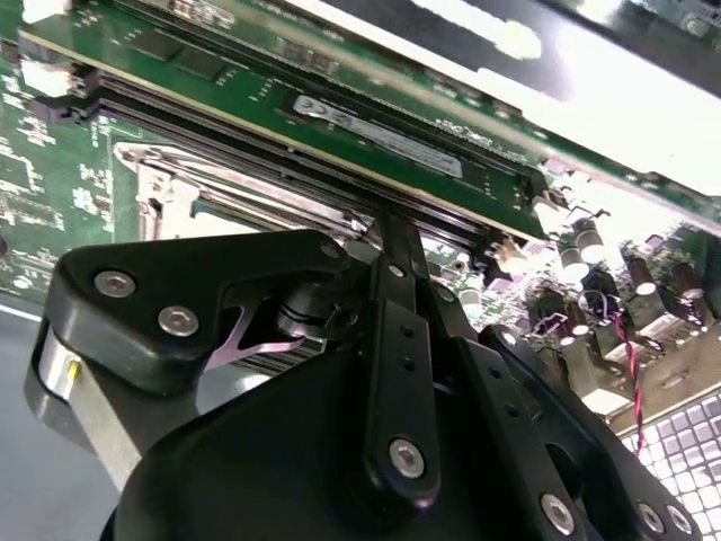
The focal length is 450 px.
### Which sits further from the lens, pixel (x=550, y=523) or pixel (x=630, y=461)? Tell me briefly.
As for pixel (x=630, y=461) and pixel (x=550, y=523), the farther away is pixel (x=630, y=461).

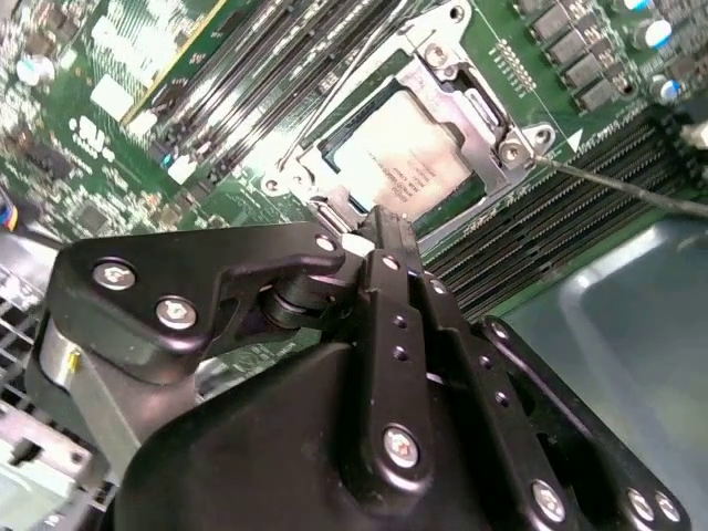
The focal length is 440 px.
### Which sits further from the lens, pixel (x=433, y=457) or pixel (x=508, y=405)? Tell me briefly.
As for pixel (x=508, y=405) and pixel (x=433, y=457), the farther away is pixel (x=508, y=405).

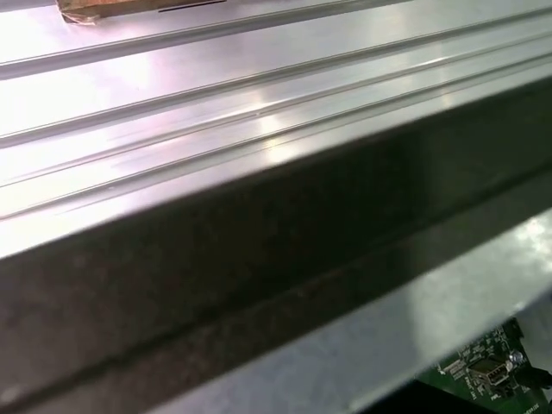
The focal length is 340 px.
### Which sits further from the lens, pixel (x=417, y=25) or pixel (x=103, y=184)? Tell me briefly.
As for pixel (x=103, y=184) and pixel (x=417, y=25), the farther away is pixel (x=417, y=25).

